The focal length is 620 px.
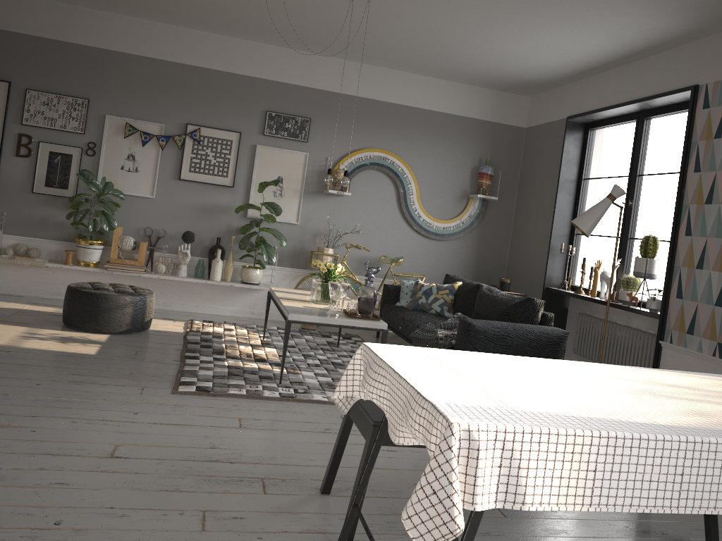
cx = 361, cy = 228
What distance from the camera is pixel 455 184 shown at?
7.40 meters

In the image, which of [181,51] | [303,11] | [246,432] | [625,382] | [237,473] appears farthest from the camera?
[181,51]

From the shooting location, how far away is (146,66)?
6.54 meters

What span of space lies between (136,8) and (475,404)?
19.3 feet

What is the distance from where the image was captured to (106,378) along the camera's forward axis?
154 inches

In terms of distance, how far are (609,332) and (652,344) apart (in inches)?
23.0

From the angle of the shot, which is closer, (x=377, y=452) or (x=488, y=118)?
(x=377, y=452)

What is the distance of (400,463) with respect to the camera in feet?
10.4

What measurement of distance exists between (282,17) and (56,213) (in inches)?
120

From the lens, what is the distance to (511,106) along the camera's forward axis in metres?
7.53

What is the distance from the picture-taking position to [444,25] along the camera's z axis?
544cm

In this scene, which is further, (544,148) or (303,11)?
(544,148)

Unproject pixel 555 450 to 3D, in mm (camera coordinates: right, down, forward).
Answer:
(430, 493, 1382)

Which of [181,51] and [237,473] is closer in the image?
[237,473]

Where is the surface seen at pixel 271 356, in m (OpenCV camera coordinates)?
(-0.73, 1.05, 5.08)

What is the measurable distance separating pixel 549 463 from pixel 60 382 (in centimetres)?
324

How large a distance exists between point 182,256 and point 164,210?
1.77 ft

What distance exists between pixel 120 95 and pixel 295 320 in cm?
363

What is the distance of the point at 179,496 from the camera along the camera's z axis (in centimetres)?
250

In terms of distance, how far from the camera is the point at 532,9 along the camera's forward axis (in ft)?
15.7

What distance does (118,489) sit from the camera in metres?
2.49

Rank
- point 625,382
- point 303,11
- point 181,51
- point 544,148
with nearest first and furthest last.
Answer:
point 625,382, point 303,11, point 181,51, point 544,148

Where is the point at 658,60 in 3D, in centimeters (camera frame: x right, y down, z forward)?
(257, -144, 539)
